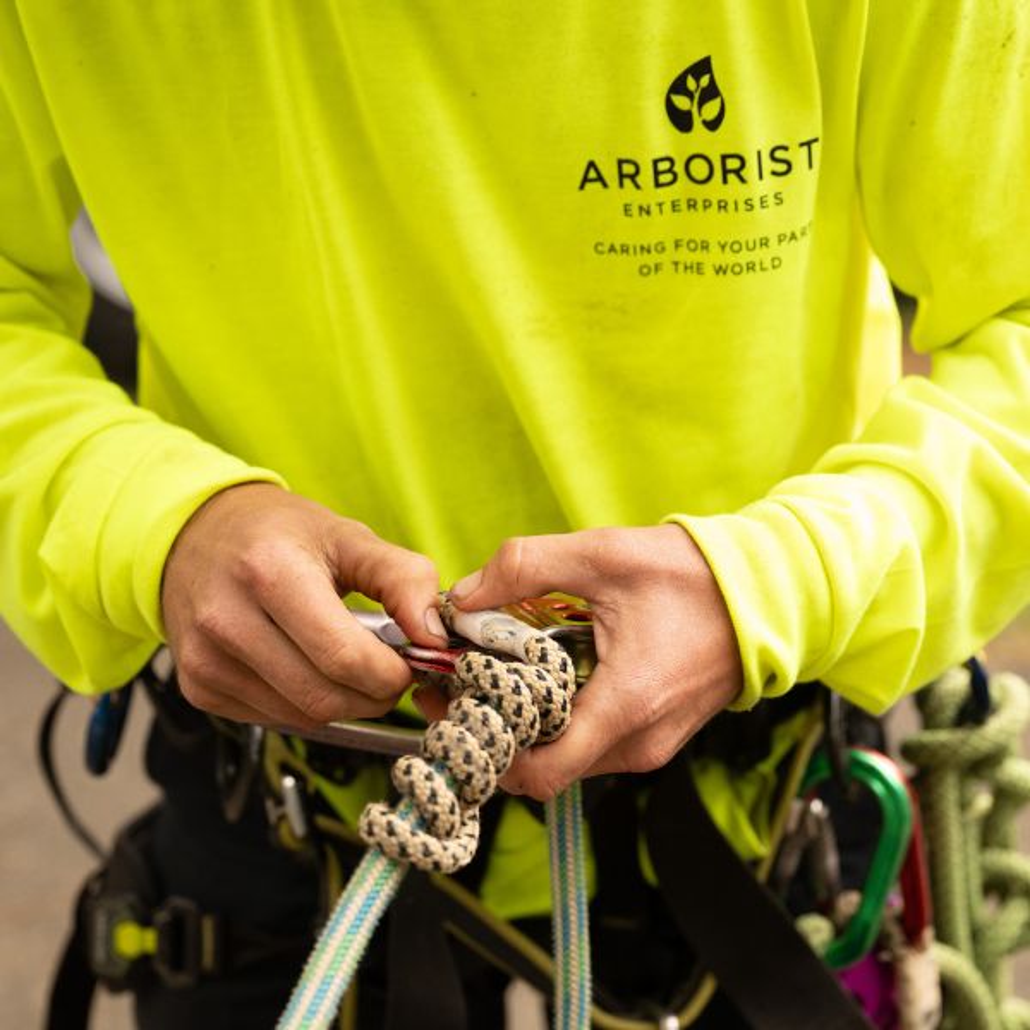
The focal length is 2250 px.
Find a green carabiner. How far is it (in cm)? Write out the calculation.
Pixel: (884, 847)
Edge pixels: (860, 958), (876, 752)
Size in the image = √((876 - 860)² + (958 - 752)²) = 207 px
Actual size ≈ 10.2 cm
Distance = focal length × actual size / size in the image = 2250 × 10.2 / 207 = 110.9 cm
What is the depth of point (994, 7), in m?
0.920
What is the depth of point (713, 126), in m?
0.939
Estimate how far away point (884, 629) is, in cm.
93.5
